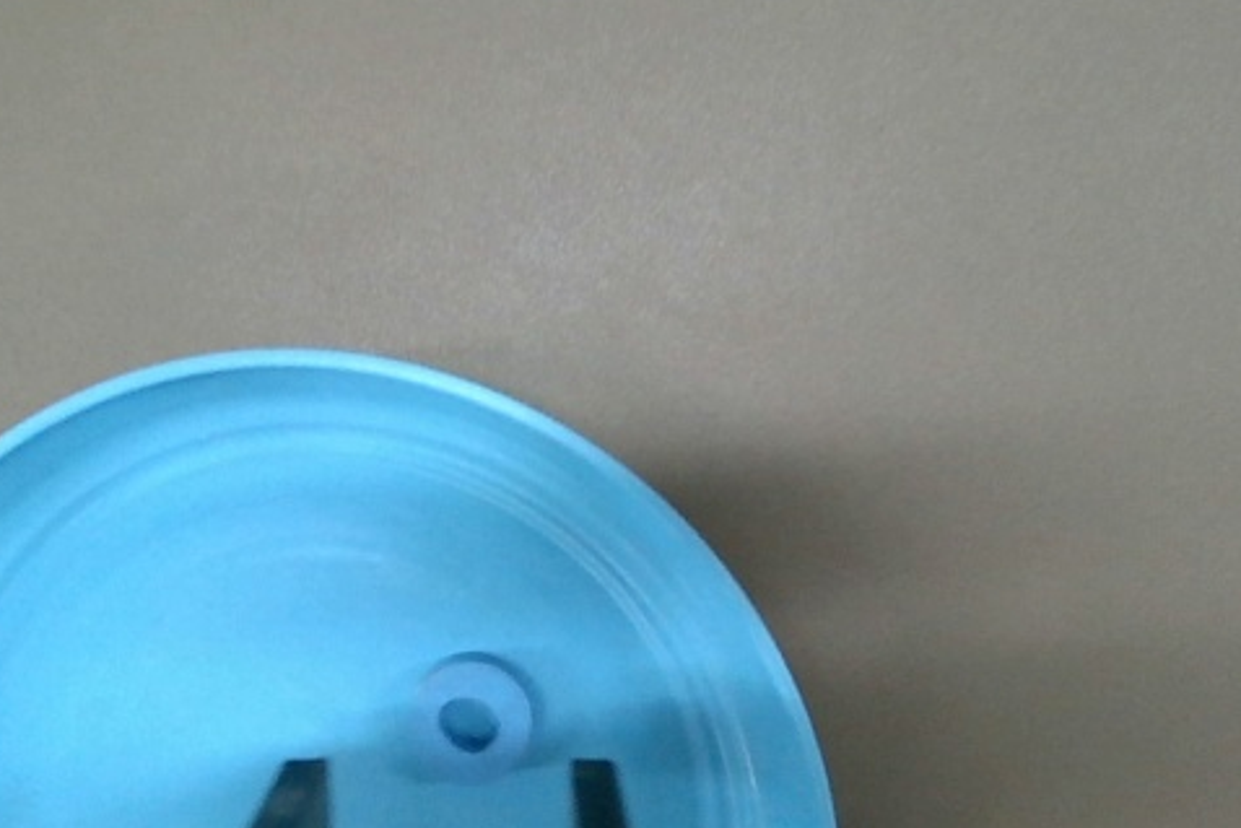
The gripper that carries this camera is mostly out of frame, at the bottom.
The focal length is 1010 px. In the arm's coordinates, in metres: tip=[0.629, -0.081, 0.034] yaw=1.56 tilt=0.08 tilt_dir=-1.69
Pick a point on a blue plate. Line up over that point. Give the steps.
Blue plate: at (232, 564)
Going straight down, the gripper lands at: (471, 735)
Offset right in the picture ≈ -0.048 m
Offset up in the picture ≈ 0.033 m
Picture right, in the arm's axes = (cos(yaw), sin(yaw)) = (cos(1.56), sin(1.56)) = (0.011, 1.000)
Picture up, in the arm's axes = (-sin(yaw), cos(yaw)) = (-1.000, 0.011)
Move = offset right * picture right + offset up * picture up = -0.048 * (0.011, 1.000) + 0.033 * (-1.000, 0.011) = (-0.034, -0.048) m
Target = tip + move = (0.629, -0.081) + (-0.034, -0.048) = (0.595, -0.129) m
Distance to move = sqrt((-0.034)^2 + (-0.048)^2) = 0.059 m
Lined up before moving (within 0.02 m)? 0.059 >= 0.02, so no
